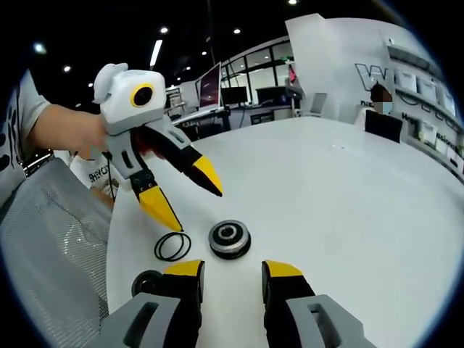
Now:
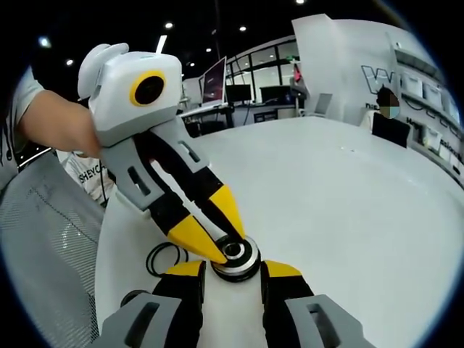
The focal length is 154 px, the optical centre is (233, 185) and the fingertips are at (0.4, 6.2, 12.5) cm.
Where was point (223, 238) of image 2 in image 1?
[219, 224]
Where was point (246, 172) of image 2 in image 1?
[241, 170]
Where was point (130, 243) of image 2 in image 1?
[139, 234]
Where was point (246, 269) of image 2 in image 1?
[238, 246]
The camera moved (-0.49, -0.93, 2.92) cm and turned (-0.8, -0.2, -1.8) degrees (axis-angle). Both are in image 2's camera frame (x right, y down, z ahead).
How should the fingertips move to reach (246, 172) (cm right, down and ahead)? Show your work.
Match in image 1: (241, 170)
Lens distortion: small
With the camera's turn undone = (241, 170) rotated by (0.8, 0.2, 1.8) degrees = (242, 168)
Disparity in x = 242 - 246 = -4 px, too small to triangulate
Depth ~ 27.7 cm
Right of the camera = (x - centre x) * depth / focal length = (246 - 233) * 27.7 / 154 = 2.3 cm
Down from the camera = (y - centre y) * depth / focal length = (172 - 185) * 27.7 / 154 = -2.3 cm
From the fingertips = (right, down, depth) - fingertips = (2.3, -2.3, 27.7) - (0.4, 6.2, 12.5) = (1.9, -8.5, 15.2) cm
Between the fingers? no
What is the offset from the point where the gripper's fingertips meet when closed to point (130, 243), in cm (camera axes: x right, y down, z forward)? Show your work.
Match in image 1: (139, 234)
Lens distortion: too large to triangulate
Depth ~ 15.5 cm
Right of the camera ~ -13.2 cm
Down from the camera ~ 7.5 cm
From the fingertips = (right, down, depth) - fingertips = (-13.2, 7.5, 15.5) - (0.4, 6.2, 12.5) = (-13.6, 1.3, 3.0) cm
Between the fingers? no
